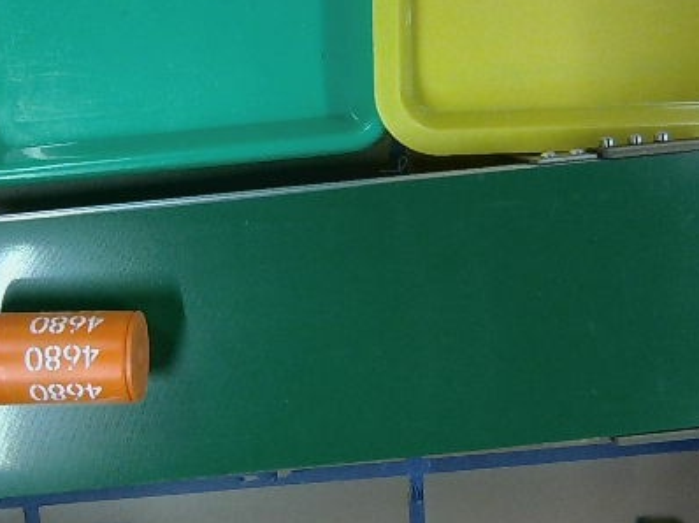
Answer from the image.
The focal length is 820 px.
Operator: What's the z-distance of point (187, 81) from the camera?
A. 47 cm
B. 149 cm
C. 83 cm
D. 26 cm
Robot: A
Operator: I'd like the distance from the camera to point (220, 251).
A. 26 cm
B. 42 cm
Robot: B
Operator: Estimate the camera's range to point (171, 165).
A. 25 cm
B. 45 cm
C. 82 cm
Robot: B
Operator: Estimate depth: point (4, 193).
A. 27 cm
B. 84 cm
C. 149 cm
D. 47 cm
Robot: D
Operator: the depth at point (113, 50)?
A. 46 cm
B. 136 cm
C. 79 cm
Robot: A
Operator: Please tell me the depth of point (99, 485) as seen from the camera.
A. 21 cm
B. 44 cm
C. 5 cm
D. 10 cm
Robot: B
